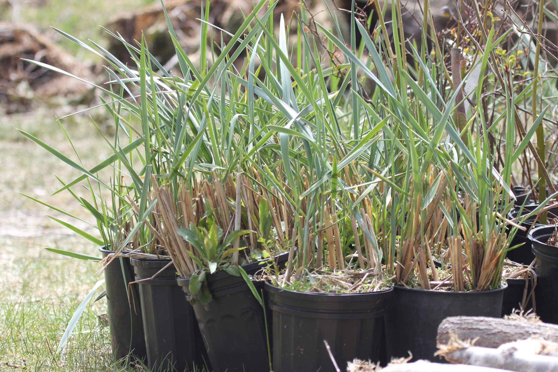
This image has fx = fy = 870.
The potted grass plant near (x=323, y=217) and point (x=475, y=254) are 1 foot apart.
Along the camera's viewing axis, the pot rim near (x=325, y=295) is 5 feet out.
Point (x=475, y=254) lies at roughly 5 feet from the camera.
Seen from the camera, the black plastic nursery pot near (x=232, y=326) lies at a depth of 6 feet.
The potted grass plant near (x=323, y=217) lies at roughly 6 feet from the camera.
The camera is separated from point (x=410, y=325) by 6 feet.
